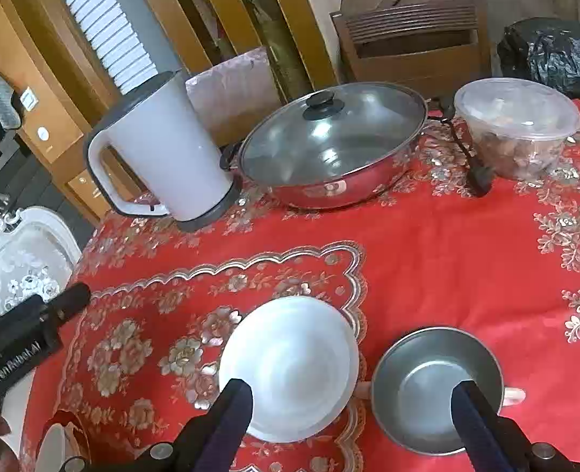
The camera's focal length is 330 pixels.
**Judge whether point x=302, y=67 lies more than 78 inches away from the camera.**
No.

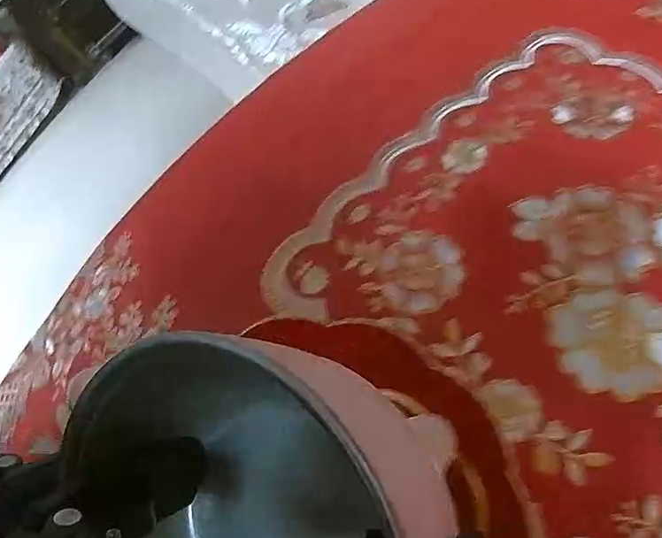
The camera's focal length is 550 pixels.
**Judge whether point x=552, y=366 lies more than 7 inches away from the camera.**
Yes.

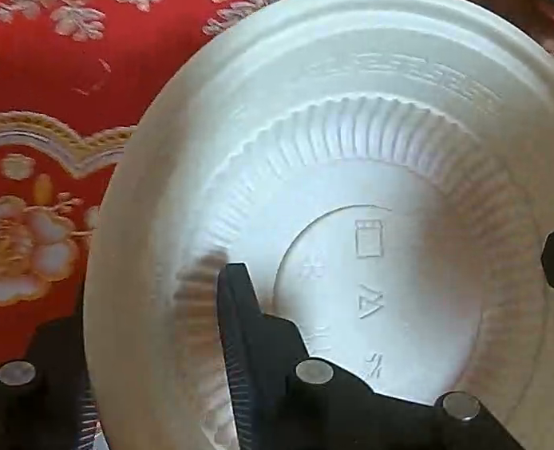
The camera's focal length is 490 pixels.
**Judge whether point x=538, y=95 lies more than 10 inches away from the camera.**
No.

